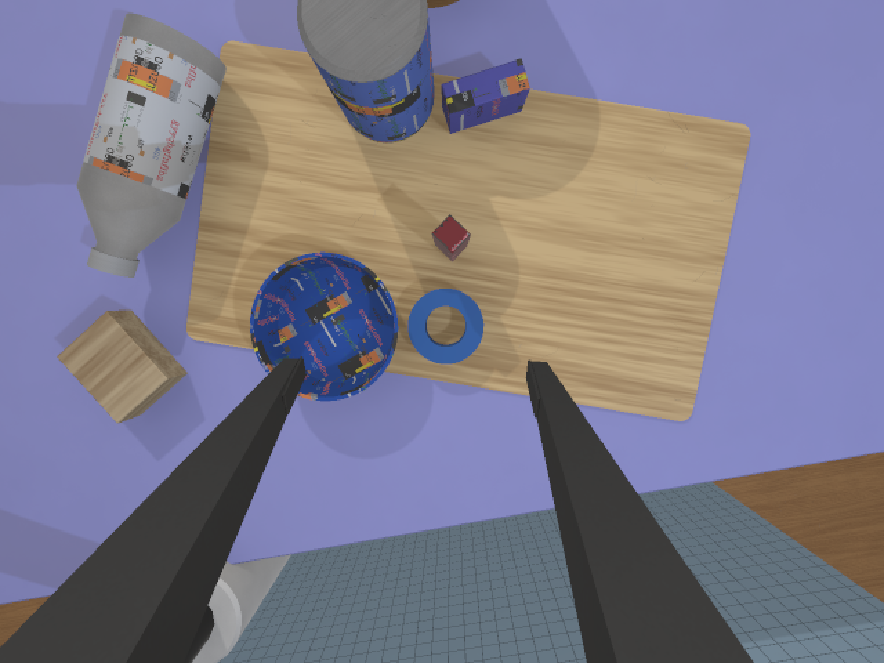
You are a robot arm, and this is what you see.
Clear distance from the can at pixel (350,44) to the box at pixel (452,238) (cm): 7.8
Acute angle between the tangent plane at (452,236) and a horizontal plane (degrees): 0
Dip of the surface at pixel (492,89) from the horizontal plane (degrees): 0
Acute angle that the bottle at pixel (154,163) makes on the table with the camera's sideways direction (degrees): 70
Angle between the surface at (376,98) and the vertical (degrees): 0
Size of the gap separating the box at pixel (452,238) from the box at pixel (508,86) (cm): 7.5
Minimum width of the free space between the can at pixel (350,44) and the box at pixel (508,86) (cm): 0.7
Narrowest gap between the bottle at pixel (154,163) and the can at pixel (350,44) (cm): 8.1
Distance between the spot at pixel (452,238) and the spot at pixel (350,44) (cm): 12.3
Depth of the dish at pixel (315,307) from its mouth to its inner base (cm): 3.5
